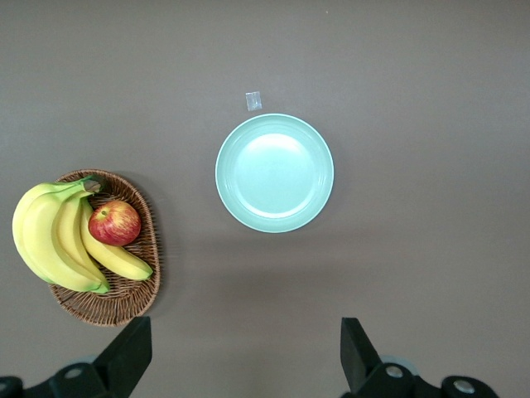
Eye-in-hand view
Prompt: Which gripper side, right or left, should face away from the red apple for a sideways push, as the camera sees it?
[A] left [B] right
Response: [B]

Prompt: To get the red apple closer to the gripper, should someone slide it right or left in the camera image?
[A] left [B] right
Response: [B]

